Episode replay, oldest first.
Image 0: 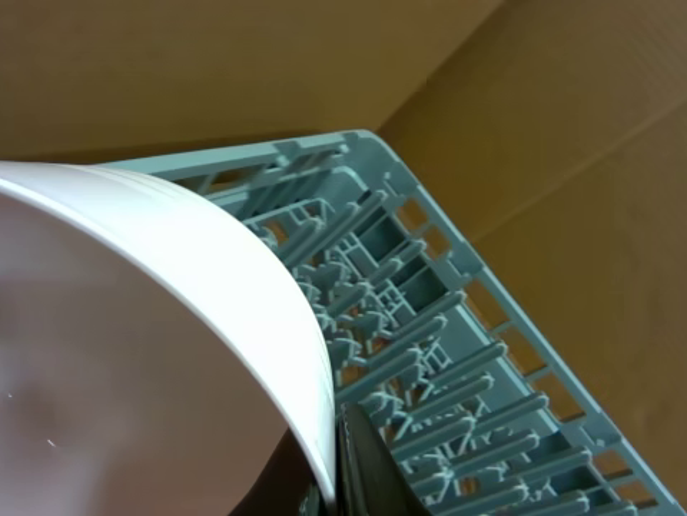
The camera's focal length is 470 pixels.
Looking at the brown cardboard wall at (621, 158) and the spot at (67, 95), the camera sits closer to the spot at (67, 95).
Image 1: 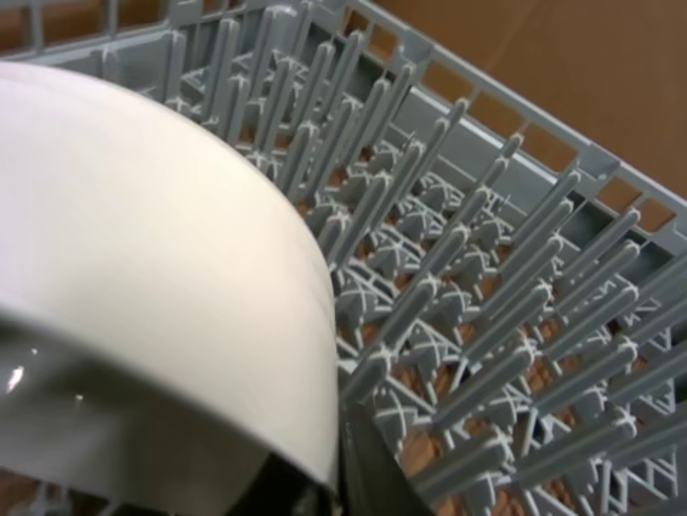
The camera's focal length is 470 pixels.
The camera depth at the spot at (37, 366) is 141 millimeters.
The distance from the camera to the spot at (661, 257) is 413 millimeters.
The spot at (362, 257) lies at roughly 341 millimeters from the camera.
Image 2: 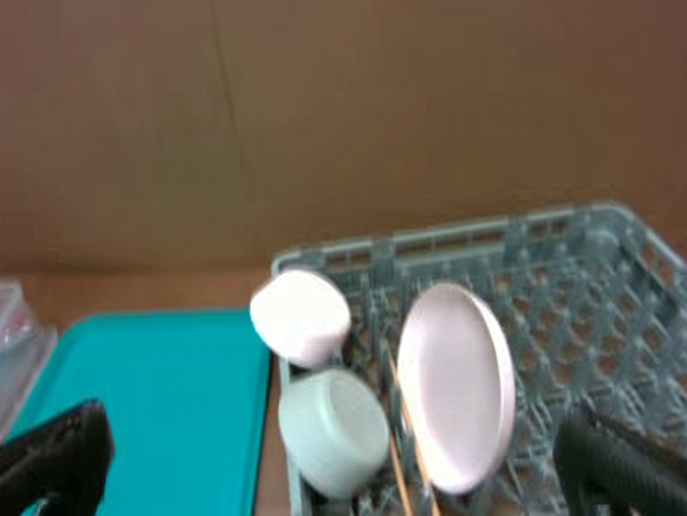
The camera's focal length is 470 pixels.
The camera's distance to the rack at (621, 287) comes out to 616 millimeters.
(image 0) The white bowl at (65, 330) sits 128 millimeters from the camera.
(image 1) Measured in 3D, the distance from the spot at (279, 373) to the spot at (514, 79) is 571 millimeters.
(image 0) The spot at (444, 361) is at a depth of 427 millimeters.
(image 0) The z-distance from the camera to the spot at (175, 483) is 132 millimeters.
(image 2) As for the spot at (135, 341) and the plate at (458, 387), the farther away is the spot at (135, 341).
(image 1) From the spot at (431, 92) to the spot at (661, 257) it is 252 millimeters.
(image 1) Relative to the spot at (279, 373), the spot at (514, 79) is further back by 477 millimeters.
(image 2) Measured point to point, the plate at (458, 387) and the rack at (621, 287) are 321 millimeters apart.
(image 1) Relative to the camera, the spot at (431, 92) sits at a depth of 437 millimeters.
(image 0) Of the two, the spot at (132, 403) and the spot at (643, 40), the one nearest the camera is the spot at (132, 403).
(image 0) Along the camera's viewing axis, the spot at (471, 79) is 529 millimeters out.
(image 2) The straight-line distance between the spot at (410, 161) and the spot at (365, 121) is 84 millimeters.
